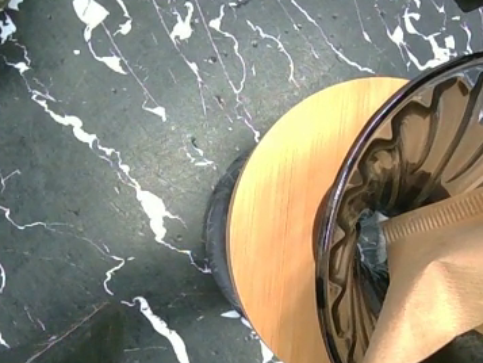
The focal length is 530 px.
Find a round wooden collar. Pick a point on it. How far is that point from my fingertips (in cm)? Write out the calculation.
Where the fingertips would meet: pixel (266, 316), depth ≈ 14.9 cm
Round wooden collar: pixel (290, 171), depth ≈ 18.8 cm
Forward = object depth − fingertip depth = 18.8 − 14.9 = 3.9 cm
Right of the fingertips ≈ 0.8 cm
Down from the fingertips ≈ -4.6 cm
Distance = √(forward² + right² + down²) = √(3.9² + 0.8² + (-4.6)²) = 6.1 cm
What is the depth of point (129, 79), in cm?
27.9
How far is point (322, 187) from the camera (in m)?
0.191
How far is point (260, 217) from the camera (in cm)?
18.7
